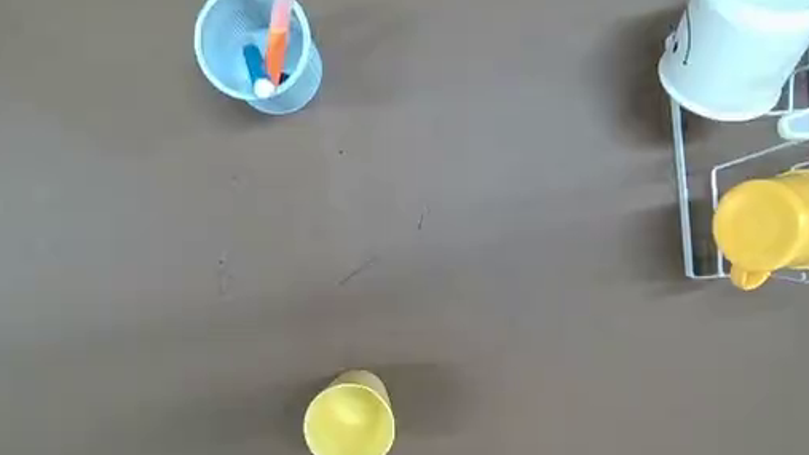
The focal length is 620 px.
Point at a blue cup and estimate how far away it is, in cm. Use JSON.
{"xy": [232, 21], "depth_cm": 50.1}
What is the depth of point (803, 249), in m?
0.42
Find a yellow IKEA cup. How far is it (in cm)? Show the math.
Pixel: (792, 217)
Edges: (770, 180), (799, 268)
Apparent size = √((799 - 770)² + (268 - 180)²) = 93 px
Actual size ≈ 6.6 cm
Distance from the camera = focal length × actual size / apparent size = 620 × 6.6 / 93 = 44.0 cm
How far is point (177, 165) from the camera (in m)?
0.58
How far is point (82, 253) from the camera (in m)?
0.59
